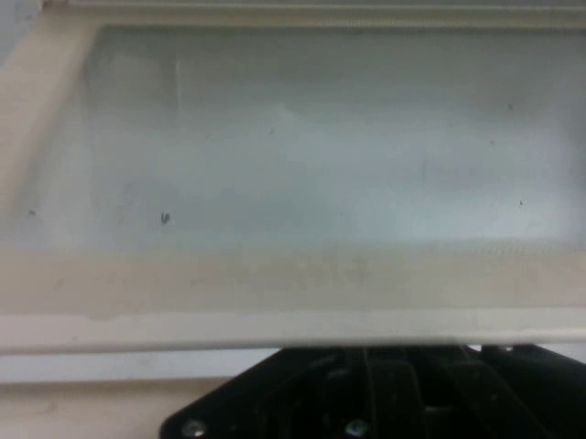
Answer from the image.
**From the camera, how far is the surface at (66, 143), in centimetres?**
Roughly 33.3 cm.

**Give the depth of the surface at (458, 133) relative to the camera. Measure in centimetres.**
Roughly 34.1 cm.

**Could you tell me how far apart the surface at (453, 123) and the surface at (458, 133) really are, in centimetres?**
Roughly 0.8 cm.

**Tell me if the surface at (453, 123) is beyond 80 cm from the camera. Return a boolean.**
False

